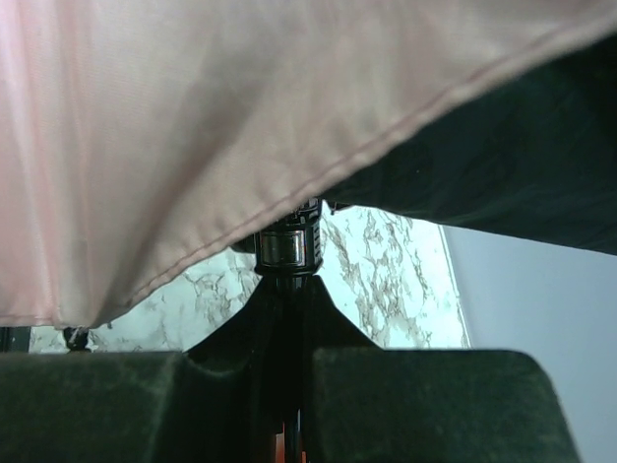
Pixel <353, 271> sits 70 centimetres from the camera.
Looking at pixel <473, 334> and pixel <295, 298>, what sits nearer the lens is pixel <295, 298>.
Pixel <367, 297> and pixel <112, 420> are 68 centimetres apart.
Relative to the camera, pixel <183, 295> sits at a depth of 57 centimetres.
From where the picture was taken, pixel <595, 427> is about 55 centimetres away.
